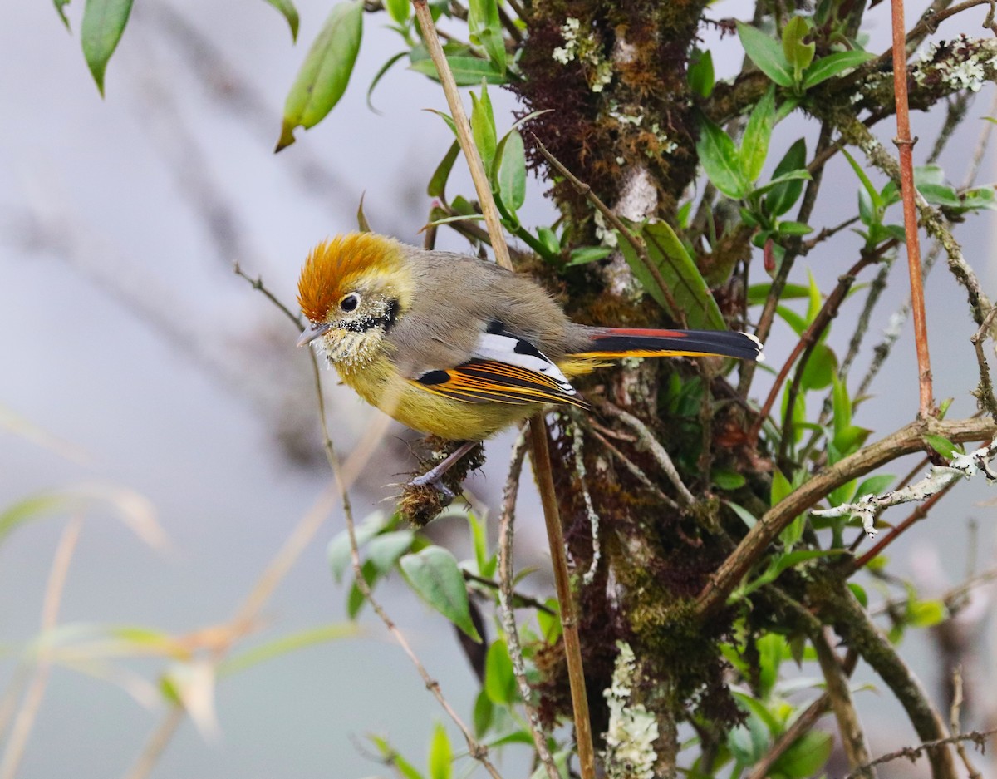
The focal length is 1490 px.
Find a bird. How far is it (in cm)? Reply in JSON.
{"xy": [462, 336], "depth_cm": 46.3}
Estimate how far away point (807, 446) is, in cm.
49.2
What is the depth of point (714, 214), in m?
0.50
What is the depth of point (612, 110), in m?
0.46
